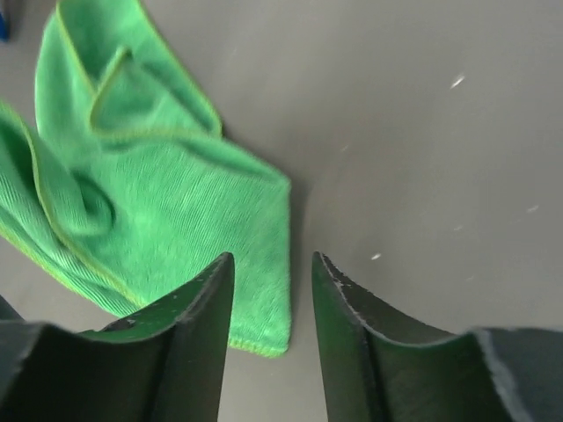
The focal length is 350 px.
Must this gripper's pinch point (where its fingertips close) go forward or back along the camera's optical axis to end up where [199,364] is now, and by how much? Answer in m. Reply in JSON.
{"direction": "back", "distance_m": 0.070}

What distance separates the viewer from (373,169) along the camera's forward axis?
19.7 cm

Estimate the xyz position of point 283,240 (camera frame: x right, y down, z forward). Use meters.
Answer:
(0.001, 0.015, 0.191)

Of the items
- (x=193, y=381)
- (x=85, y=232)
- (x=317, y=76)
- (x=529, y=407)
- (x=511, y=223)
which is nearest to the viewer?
(x=529, y=407)

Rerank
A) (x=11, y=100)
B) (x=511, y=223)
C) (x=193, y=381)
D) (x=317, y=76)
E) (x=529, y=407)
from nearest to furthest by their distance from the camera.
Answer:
(x=529, y=407) < (x=193, y=381) < (x=511, y=223) < (x=317, y=76) < (x=11, y=100)

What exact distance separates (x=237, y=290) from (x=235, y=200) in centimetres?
5.0

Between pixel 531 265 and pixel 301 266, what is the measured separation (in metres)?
0.117

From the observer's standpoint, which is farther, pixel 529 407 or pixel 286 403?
pixel 286 403

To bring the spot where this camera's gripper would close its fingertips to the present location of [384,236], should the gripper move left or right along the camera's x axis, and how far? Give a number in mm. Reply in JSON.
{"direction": "right", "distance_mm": 61}

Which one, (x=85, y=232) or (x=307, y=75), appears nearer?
(x=85, y=232)

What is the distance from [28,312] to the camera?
0.286m

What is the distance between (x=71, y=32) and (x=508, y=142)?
0.295m

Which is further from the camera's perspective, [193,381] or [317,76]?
[317,76]

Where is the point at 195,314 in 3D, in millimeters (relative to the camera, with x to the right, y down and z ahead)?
(-20, 24, 81)

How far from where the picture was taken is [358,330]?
71 millimetres

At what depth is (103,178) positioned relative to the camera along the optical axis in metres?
0.197

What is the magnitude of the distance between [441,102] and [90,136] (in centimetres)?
21.1

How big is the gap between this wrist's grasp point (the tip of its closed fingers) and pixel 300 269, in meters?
0.061

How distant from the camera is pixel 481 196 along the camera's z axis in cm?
17.6

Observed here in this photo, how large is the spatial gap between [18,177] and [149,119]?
0.273ft

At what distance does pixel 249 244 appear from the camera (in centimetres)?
18.7

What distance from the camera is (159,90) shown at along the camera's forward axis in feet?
0.745

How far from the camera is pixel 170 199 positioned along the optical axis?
185 millimetres

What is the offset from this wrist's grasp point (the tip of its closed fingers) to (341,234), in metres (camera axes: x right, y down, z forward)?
(0.039, -0.008, 0.051)

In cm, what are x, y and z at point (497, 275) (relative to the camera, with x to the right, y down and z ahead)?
(10.8, 3.1, 17.0)

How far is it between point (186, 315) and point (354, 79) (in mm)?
176

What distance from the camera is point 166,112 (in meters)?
0.224
